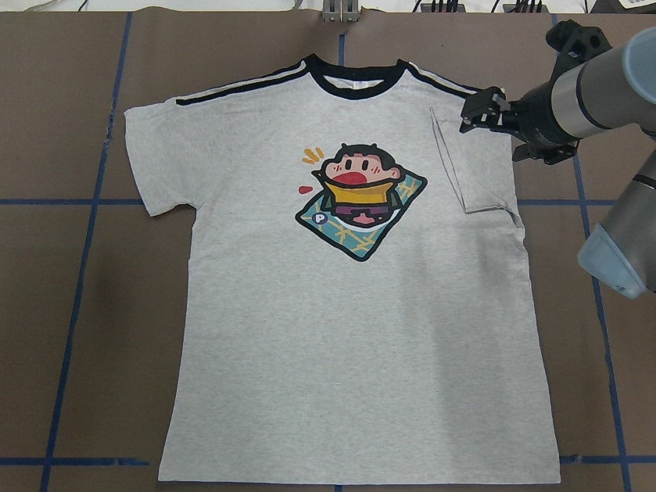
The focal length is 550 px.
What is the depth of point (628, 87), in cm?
50.2
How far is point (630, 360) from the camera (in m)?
0.816
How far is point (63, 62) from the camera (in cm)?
99.0
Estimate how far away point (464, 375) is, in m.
0.799
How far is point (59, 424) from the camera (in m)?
0.769
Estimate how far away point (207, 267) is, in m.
0.854
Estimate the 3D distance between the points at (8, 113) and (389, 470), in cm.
87.0
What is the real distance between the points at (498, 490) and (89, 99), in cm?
92.5
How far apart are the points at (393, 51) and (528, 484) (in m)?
0.764
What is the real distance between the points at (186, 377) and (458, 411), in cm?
39.5
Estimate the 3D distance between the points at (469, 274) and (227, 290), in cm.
37.7
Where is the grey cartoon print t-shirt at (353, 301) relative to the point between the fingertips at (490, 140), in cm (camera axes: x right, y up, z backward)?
-19.4, -23.2, -5.8
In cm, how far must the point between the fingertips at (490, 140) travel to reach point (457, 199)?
14.4
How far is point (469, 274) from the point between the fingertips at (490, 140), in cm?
20.7
